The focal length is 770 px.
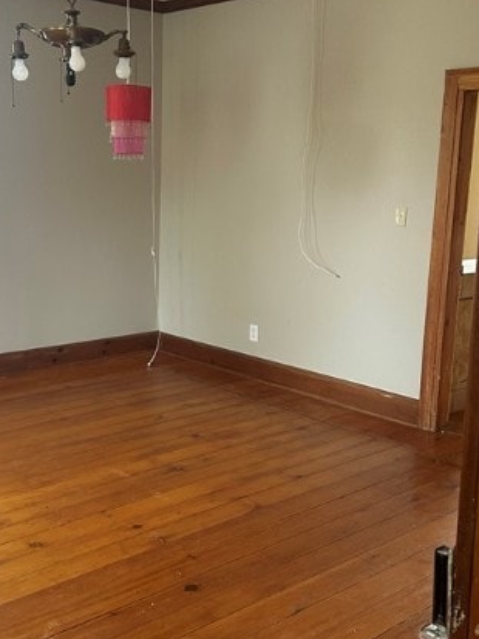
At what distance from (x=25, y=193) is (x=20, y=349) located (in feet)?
3.62

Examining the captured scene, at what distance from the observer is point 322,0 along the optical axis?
190 inches

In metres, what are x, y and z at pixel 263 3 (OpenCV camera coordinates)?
(0.15, -2.09, 5.15)

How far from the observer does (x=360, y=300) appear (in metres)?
4.89

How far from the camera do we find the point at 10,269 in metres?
5.29

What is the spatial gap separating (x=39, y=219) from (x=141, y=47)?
1.56 meters

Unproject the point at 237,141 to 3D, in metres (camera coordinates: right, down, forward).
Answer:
(-0.02, -1.26, 5.46)

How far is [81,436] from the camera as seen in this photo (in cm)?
431

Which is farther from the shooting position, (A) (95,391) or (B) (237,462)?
(A) (95,391)

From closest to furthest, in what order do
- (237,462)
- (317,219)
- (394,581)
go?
(394,581) < (237,462) < (317,219)

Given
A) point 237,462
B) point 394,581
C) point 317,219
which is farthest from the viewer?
point 317,219

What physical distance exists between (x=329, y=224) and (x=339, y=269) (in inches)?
11.5

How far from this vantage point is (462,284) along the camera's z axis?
15.6 ft

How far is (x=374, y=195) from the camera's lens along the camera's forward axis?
4738 mm

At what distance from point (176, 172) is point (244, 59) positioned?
103 cm

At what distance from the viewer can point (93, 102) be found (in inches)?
218

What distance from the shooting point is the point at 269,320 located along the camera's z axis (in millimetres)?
5424

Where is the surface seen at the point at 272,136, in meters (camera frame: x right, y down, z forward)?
(0.22, -1.23, 5.23)

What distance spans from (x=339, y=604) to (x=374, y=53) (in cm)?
323

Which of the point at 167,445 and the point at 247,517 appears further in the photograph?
the point at 167,445

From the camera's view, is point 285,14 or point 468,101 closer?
point 468,101

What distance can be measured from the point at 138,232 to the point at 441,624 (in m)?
5.22

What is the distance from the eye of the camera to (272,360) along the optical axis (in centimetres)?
544
